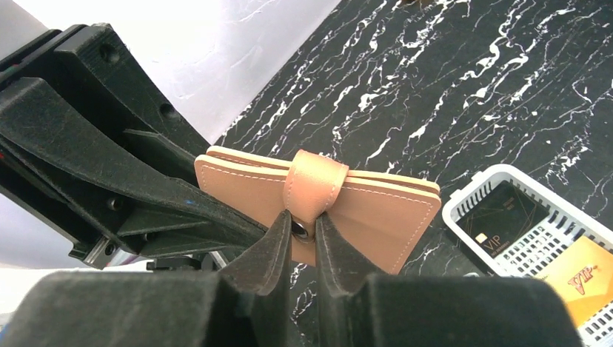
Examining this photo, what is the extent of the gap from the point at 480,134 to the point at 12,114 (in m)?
0.50

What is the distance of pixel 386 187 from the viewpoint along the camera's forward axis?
12.6 centimetres

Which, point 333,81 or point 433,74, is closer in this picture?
point 433,74

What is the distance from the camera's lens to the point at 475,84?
50.3 cm

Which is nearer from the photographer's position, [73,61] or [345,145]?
[73,61]

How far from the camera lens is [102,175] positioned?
12.3cm

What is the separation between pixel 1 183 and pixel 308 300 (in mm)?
410

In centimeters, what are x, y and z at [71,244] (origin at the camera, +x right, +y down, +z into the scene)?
(-48.3, 14.6, 65.2)

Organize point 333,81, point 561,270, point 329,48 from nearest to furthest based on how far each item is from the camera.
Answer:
point 561,270 < point 333,81 < point 329,48

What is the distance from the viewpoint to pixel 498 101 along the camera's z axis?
1.555ft

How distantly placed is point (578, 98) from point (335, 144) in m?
0.35

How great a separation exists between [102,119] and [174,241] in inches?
2.68

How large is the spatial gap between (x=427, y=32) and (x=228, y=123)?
45.9 cm

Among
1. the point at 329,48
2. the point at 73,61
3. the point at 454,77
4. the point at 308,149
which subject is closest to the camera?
the point at 73,61

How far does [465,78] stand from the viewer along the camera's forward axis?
1.696 feet

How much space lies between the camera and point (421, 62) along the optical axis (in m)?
0.57

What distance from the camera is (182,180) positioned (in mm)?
143

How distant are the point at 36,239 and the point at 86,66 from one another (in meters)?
0.67

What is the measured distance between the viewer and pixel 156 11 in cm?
55.0

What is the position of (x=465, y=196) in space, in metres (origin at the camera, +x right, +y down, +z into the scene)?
(0.197, 0.029, 0.396)

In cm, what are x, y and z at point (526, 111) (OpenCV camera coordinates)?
(31.0, -8.8, 44.8)

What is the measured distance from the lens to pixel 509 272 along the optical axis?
0.36 meters
